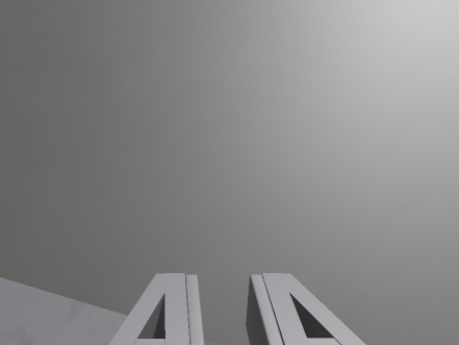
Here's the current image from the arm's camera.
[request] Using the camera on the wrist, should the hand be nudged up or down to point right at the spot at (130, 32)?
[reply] Shift up.
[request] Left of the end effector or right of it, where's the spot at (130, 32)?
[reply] Pretty sure it's left.
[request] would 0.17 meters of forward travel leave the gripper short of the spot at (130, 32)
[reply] No.
